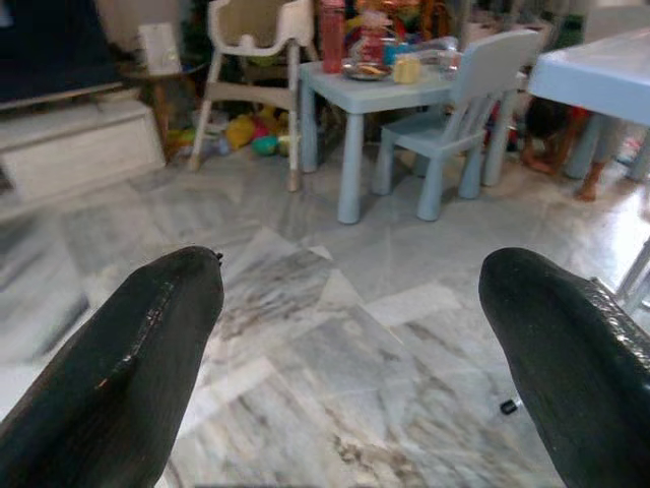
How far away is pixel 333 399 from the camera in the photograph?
0.95 meters

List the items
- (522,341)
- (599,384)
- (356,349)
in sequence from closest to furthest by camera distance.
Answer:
(599,384) → (522,341) → (356,349)

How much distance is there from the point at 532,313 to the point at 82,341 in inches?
3.13

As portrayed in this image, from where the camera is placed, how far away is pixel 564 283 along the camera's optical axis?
76mm

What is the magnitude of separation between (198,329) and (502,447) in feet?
3.18

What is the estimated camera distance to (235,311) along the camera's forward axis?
1161 mm

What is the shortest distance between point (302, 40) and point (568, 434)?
5.702ft

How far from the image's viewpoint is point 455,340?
3.579 feet

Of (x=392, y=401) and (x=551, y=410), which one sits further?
(x=392, y=401)

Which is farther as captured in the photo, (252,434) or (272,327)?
(272,327)

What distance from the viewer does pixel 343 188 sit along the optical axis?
1.44m

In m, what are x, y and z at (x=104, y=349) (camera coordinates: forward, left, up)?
(0.061, 0.034, -0.016)

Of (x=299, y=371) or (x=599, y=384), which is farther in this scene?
(x=299, y=371)

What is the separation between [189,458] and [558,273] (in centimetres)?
94.9

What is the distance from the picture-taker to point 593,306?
69 millimetres

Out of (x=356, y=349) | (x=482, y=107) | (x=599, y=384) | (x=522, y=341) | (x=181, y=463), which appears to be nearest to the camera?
(x=599, y=384)

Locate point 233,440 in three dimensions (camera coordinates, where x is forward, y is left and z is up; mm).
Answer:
(879, 207, -421)

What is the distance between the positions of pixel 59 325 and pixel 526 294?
1307mm

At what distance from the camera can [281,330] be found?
3.633 ft

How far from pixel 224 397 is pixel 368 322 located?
1.360 feet

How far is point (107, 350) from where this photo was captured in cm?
6.1

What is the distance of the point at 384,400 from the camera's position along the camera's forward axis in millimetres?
953

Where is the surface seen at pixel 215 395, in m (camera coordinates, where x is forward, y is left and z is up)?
(0.960, 0.265, -0.355)
